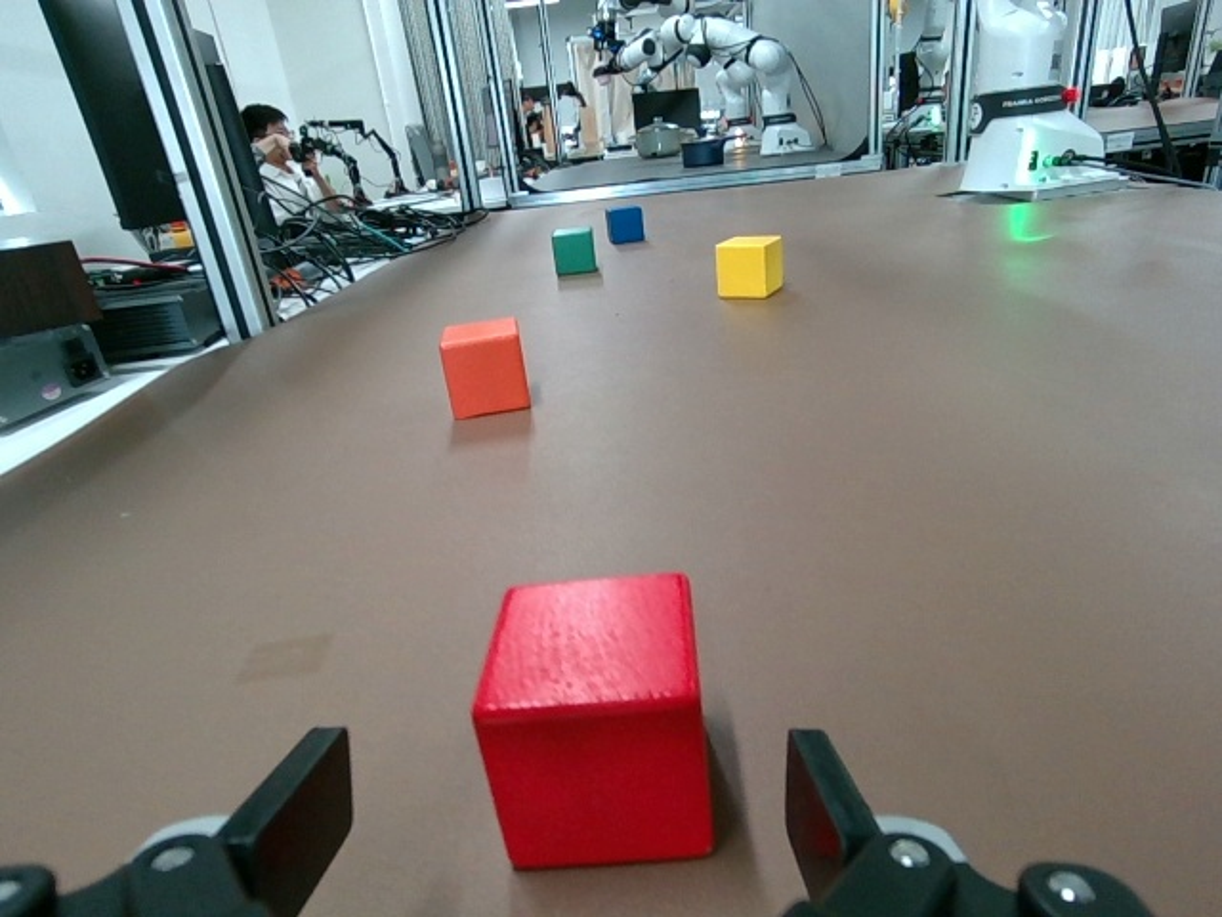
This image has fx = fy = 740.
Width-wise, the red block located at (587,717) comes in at 48 millimetres.
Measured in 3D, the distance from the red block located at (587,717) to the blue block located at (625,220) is 1054 millimetres.
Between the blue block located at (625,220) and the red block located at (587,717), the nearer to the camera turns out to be the red block.
